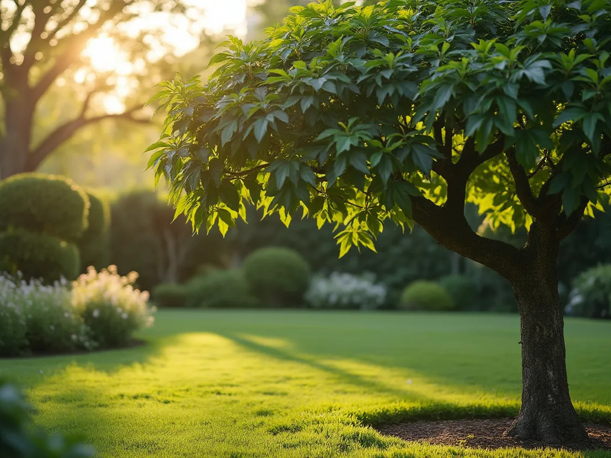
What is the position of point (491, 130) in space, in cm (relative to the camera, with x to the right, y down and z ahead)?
(82, -44, 263)

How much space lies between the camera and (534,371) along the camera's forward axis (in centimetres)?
401

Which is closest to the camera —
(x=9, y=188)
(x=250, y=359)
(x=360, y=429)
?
(x=360, y=429)

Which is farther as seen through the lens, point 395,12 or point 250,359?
point 250,359

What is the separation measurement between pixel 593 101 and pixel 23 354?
26.1 ft

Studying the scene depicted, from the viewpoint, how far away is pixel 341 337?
1084 cm

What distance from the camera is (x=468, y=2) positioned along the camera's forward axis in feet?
11.5

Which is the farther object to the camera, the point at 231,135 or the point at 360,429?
the point at 360,429

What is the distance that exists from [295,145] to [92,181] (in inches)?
1568

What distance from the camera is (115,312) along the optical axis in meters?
9.35

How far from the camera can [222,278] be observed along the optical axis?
19976 mm

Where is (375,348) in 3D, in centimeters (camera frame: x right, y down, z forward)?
(110, 189, 932)

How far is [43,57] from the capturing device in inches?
760

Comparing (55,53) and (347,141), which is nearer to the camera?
(347,141)

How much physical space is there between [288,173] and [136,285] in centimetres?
2006

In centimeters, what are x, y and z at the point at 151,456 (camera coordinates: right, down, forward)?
(-96, 141, 366)

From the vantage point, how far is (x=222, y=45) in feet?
11.9

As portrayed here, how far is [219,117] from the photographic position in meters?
3.36

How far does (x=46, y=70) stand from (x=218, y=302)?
11.6 m

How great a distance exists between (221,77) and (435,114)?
147 cm

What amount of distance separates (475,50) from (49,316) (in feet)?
24.4

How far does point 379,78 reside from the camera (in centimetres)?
297

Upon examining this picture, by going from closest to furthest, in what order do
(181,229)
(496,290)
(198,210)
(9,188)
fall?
(198,210) < (9,188) < (496,290) < (181,229)
